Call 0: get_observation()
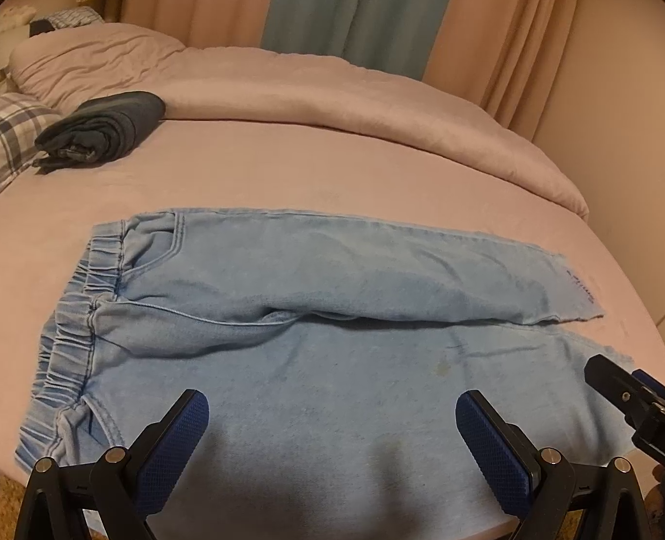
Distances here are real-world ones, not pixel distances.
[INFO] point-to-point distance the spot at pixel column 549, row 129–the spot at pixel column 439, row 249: 127.2 centimetres
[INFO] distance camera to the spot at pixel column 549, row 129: 95.9 centimetres
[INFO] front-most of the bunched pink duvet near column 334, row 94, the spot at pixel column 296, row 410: the spot at pixel column 296, row 410
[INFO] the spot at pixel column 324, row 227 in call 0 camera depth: 29.1 centimetres
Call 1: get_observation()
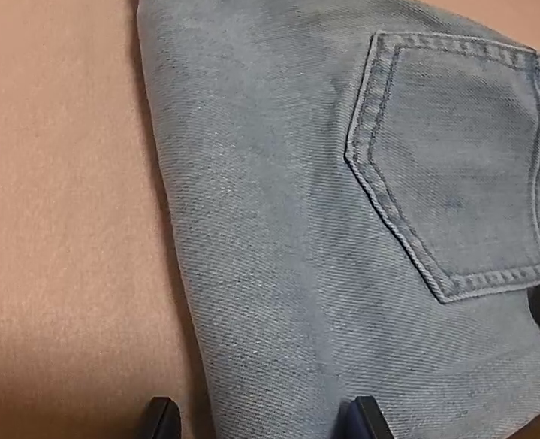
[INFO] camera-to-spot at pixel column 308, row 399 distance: 10.6 centimetres
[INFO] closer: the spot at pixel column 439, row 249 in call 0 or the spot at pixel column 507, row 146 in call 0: the spot at pixel column 439, row 249 in call 0
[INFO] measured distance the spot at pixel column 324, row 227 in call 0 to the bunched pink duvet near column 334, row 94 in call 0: 43.5 centimetres
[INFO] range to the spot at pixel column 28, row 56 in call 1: 14.8 centimetres
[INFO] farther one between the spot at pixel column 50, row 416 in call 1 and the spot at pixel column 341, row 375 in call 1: the spot at pixel column 341, row 375 in call 1
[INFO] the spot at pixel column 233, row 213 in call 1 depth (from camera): 12.3 centimetres
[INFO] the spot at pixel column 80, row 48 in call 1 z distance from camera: 15.9 centimetres
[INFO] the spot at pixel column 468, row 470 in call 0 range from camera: 15.1 centimetres
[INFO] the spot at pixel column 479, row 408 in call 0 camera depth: 8.5 centimetres
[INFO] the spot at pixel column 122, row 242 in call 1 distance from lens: 12.7 centimetres
